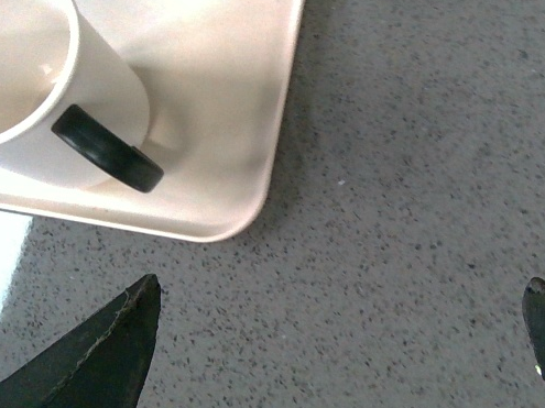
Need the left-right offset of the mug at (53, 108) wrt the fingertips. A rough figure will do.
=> left by 0.11 m
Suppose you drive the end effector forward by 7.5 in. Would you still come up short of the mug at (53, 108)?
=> no
